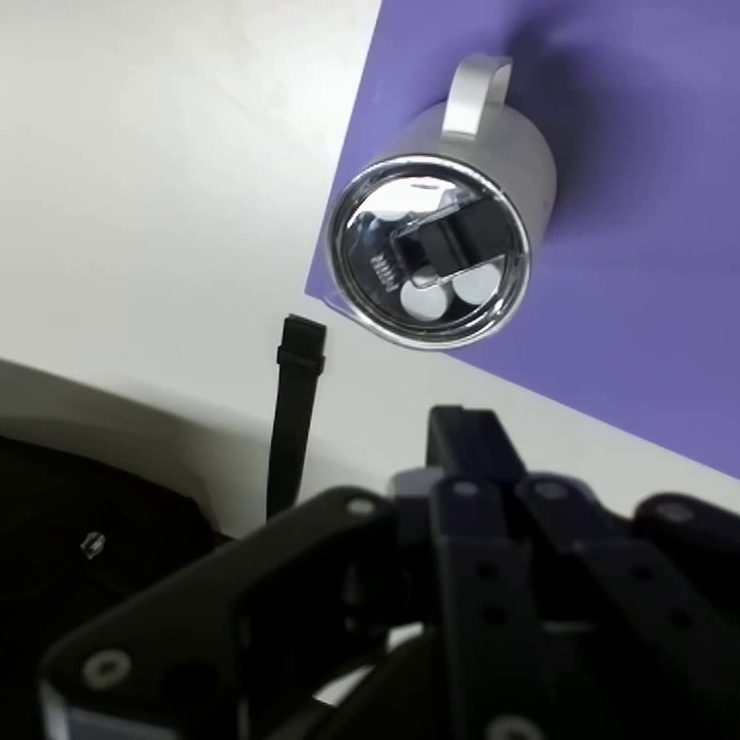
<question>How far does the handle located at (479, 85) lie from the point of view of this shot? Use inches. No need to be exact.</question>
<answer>11</answer>
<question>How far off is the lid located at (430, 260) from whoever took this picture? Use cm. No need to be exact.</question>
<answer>31</answer>
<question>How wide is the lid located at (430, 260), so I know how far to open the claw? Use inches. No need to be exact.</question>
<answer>3</answer>
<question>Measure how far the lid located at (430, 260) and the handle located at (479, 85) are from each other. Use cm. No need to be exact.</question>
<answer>7</answer>
